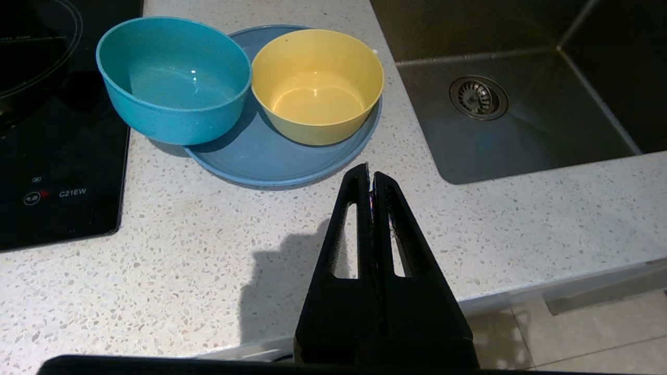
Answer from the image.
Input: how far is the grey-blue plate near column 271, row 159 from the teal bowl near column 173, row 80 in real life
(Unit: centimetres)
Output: 11.7 centimetres.
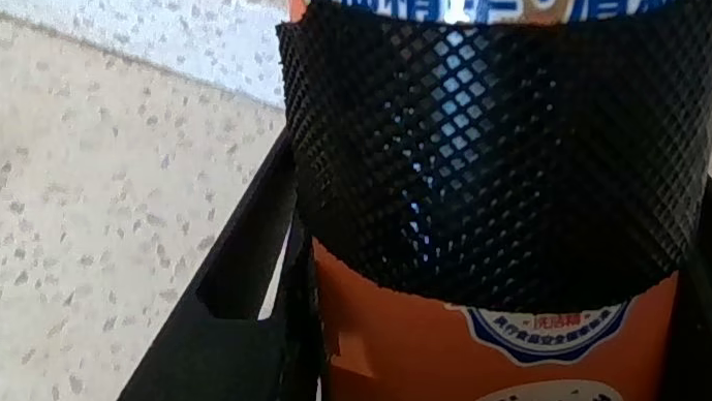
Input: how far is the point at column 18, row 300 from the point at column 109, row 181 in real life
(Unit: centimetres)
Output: 3.7 centimetres.
